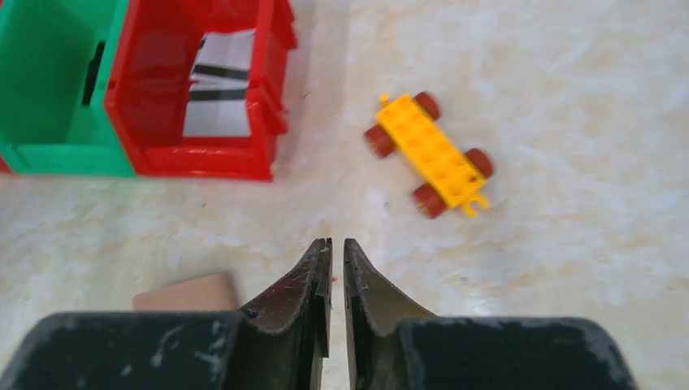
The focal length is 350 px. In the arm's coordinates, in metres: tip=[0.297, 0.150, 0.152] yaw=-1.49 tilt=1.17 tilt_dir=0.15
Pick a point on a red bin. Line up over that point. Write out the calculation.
Red bin: at (168, 24)
Spot straight below the gripper: (366, 273)
Error right in the image ≈ -0.169 m
Error up in the image ≈ 0.214 m
Image right, in the arm's axes = (cos(yaw), sin(yaw)) = (cos(-1.49), sin(-1.49)) = (0.081, -0.997)
Image up, in the arm's axes = (-sin(yaw), cos(yaw)) = (0.997, 0.081)
Move = error right · image right + error up · image up = -0.169 · (0.081, -0.997) + 0.214 · (0.997, 0.081) = (0.200, 0.186) m
Goal = tip + move = (0.297, 0.150) + (0.200, 0.186) = (0.497, 0.336) m
Length of the move = √(0.200² + 0.186²) = 0.273 m
Lined up before the move (within 0.02 m)? 0.273 ≥ 0.02, so no
